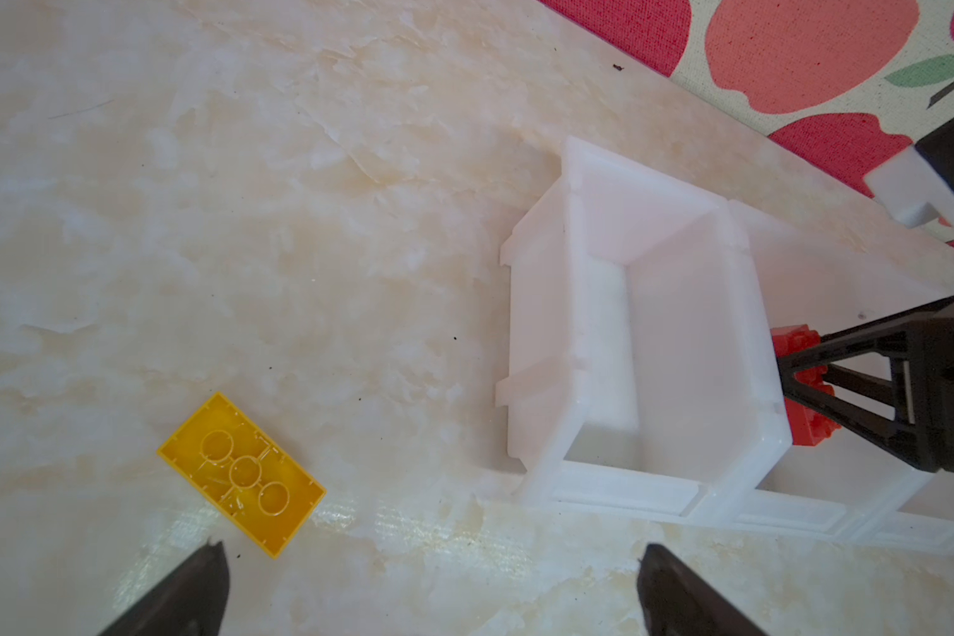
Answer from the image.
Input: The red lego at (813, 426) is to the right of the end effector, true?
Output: Yes.
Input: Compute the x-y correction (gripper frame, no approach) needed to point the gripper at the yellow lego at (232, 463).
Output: 84 mm left, 44 mm down.
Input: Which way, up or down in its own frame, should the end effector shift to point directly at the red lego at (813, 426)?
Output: Down.
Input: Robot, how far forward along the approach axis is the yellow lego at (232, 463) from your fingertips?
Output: 78 mm.
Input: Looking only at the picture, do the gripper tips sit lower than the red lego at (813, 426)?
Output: Yes.
